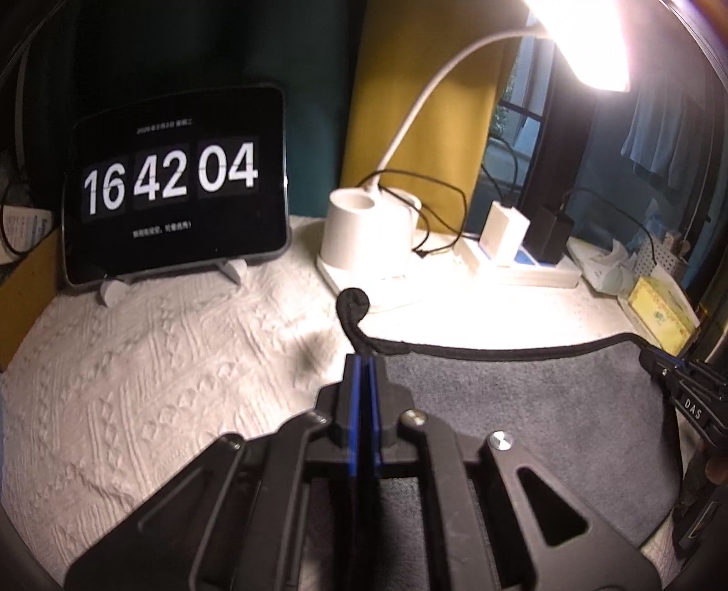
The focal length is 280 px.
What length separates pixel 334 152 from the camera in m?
0.283

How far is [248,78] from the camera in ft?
0.678

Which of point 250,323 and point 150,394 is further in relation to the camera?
point 250,323

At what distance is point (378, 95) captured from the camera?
0.707 feet

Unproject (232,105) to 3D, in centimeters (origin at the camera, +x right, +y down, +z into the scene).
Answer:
(-12.7, -18.4, 20.5)

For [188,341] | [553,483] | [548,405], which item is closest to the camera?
[553,483]

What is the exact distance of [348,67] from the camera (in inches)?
8.46

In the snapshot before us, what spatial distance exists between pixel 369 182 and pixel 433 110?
0.098 metres

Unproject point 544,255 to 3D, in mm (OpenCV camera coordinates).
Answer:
(228, -48, 295)

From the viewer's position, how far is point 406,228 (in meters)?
0.254

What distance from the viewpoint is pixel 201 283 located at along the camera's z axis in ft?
0.728

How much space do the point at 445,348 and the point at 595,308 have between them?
0.989 ft

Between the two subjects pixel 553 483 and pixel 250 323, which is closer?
pixel 553 483

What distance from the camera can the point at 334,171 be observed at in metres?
0.298

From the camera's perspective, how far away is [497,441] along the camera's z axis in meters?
0.063

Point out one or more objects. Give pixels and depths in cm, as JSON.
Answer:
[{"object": "tablet clock", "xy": [175, 182], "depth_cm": 20.0}, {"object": "grey towel", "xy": [523, 409], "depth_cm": 12.9}, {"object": "white textured cloth", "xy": [136, 363], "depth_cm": 14.7}]

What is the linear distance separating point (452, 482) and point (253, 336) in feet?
0.562

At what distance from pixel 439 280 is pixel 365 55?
0.790ft
